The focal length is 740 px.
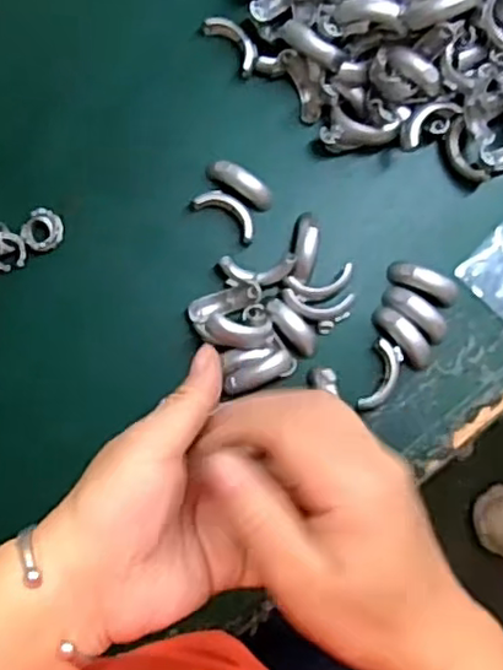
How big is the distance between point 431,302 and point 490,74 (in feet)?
0.514

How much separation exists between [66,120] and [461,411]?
0.344m

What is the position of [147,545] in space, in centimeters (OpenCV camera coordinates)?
(-4.1, 8.2, 29.0)

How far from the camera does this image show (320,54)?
500mm

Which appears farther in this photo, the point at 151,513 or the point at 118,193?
the point at 118,193

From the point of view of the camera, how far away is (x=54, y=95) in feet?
1.718

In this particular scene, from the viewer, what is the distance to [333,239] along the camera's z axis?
521mm

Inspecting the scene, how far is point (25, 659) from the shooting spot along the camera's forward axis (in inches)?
10.69

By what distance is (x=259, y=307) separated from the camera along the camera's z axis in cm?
49.4

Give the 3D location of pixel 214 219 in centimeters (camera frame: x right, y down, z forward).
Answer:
(-2.6, -8.1, 51.6)

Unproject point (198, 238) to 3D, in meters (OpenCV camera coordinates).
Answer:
(-0.038, -0.067, 0.515)

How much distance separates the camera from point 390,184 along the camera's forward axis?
0.539 m

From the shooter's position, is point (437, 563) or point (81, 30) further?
point (81, 30)

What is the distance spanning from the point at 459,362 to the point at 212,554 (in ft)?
0.861

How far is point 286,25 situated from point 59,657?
1.357ft

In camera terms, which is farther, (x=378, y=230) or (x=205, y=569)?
(x=378, y=230)

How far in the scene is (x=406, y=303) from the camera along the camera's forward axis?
1.670ft

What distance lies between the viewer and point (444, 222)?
1.757 ft

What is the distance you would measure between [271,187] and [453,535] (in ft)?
2.826

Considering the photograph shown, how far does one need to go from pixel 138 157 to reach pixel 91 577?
329mm

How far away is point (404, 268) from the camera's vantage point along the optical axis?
51.3cm
